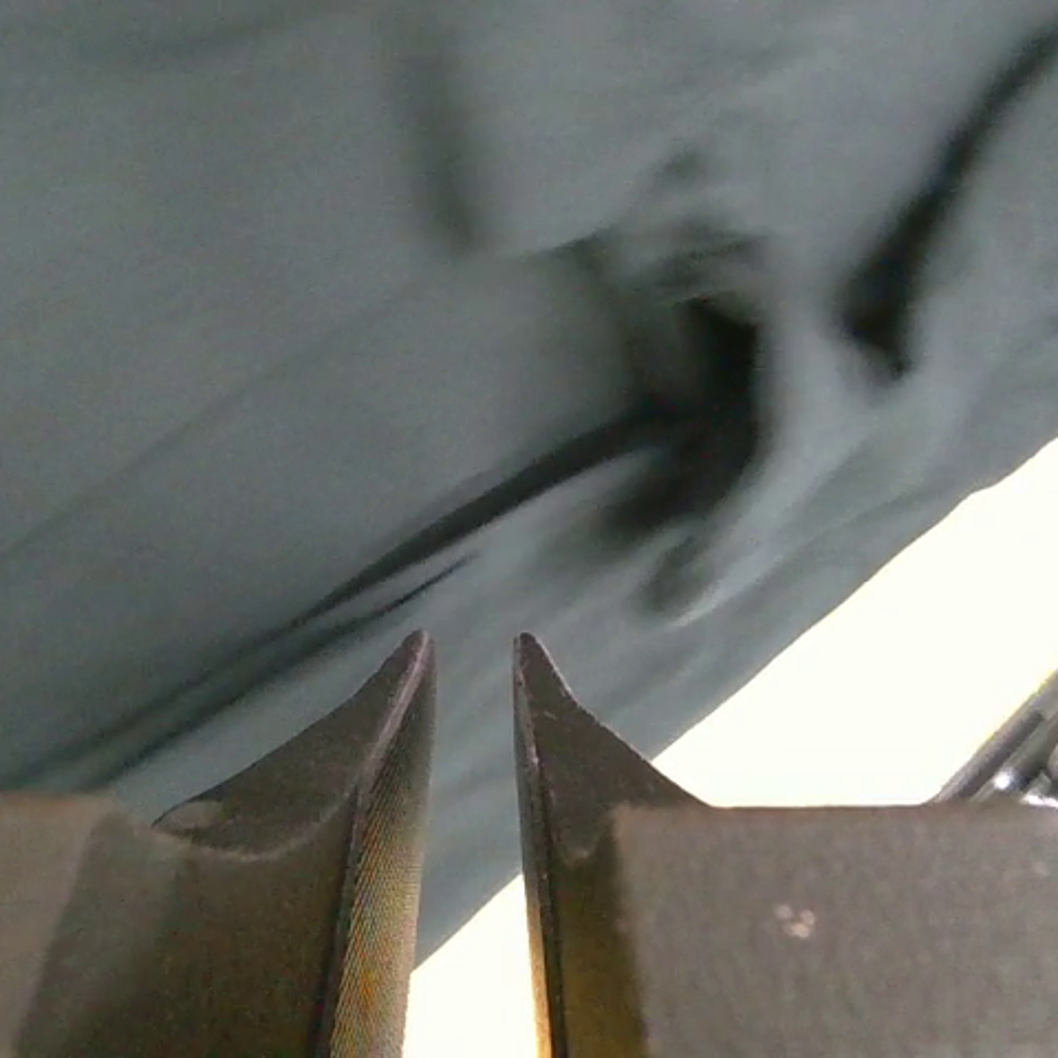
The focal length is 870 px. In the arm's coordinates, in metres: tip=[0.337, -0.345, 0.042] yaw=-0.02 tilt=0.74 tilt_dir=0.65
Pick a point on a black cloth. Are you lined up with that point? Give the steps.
Black cloth: pixel (247, 342)
Going straight down, the gripper lands at: (422, 610)
Offset right in the image ≈ -0.027 m
Offset up in the image ≈ 0.053 m
Image right, in the arm's axes = (cos(yaw), sin(yaw)) = (cos(-0.02), sin(-0.02)) = (1.000, -0.020)
Image up, in the arm's axes = (-sin(yaw), cos(yaw)) = (0.020, 1.000)
Move = offset right * image right + offset up * image up = -0.027 * (1.000, -0.020) + 0.053 * (0.020, 1.000) = (-0.026, 0.054) m
New position = tip + move = (0.337, -0.345) + (-0.026, 0.054) = (0.311, -0.291) m
Length of the move = sqrt((-0.026)^2 + 0.054^2) = 0.060 m
Lined up (within 0.02 m)? 0.060 >= 0.02, so no
